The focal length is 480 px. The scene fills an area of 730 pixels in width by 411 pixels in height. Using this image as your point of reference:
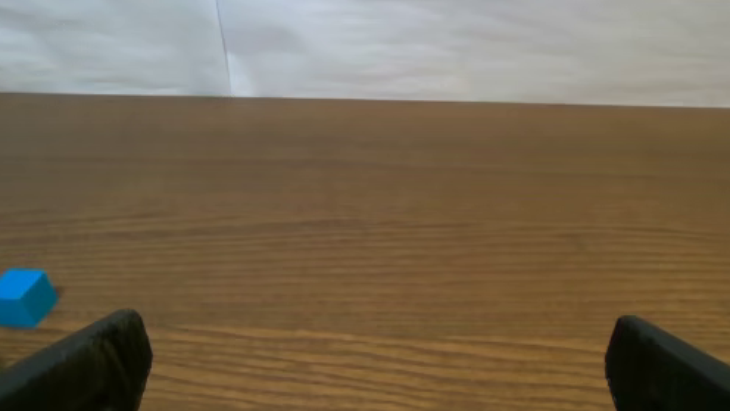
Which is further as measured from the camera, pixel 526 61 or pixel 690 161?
pixel 526 61

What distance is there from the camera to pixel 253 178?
1.563 feet

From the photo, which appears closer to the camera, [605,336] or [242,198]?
[605,336]

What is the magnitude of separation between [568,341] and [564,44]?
396 millimetres

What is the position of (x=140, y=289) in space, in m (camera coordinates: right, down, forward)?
(-0.162, 0.061, 0.353)

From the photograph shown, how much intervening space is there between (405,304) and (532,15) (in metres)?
0.40

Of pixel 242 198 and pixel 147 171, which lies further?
pixel 147 171

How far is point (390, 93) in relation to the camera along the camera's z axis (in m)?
0.62

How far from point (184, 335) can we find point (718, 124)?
2.038 ft

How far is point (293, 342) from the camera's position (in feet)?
1.02

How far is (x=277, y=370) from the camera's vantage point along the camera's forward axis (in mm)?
296

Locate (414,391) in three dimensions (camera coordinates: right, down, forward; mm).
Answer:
(29, 107, 282)

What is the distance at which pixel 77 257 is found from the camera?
383mm

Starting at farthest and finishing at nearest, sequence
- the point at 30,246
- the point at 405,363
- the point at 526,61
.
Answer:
1. the point at 526,61
2. the point at 30,246
3. the point at 405,363

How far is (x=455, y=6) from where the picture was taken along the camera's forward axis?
55.2cm

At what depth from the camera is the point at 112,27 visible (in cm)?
60.3

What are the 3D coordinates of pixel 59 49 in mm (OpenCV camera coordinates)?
(-397, -203, 625)

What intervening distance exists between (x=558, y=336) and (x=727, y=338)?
109mm

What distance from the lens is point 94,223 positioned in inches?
16.48

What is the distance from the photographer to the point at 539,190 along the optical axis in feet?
1.49

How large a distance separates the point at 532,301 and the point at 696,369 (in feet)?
0.90

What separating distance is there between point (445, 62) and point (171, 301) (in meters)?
0.42

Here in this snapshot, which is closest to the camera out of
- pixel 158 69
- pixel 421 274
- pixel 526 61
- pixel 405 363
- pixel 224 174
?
pixel 405 363
